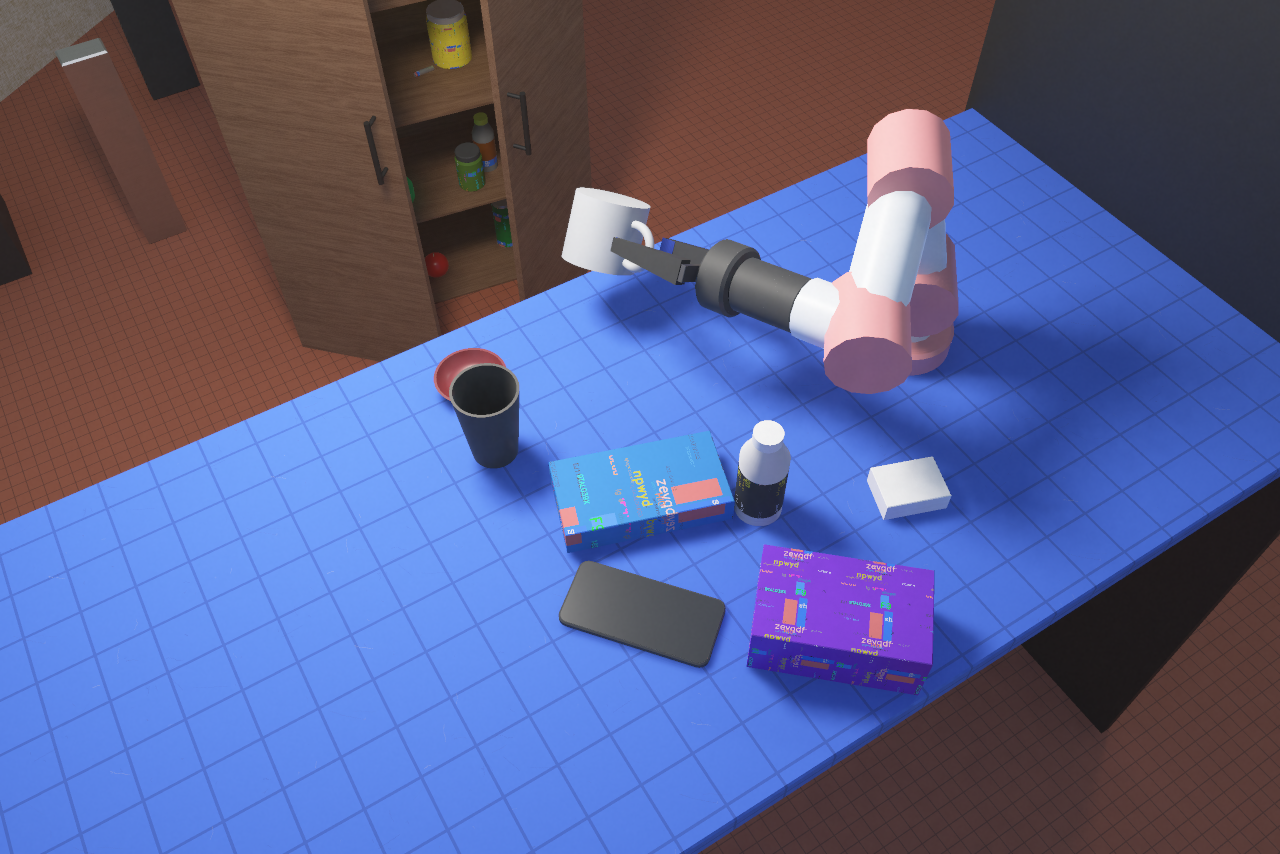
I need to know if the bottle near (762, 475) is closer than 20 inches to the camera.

No.

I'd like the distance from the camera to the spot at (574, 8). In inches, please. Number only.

82.7

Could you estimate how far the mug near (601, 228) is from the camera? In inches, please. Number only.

46.8

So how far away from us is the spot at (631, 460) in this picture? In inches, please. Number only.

44.6

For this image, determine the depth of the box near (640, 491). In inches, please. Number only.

43.6

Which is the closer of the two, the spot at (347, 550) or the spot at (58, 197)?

spot at (347, 550)

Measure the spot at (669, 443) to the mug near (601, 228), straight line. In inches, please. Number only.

9.9

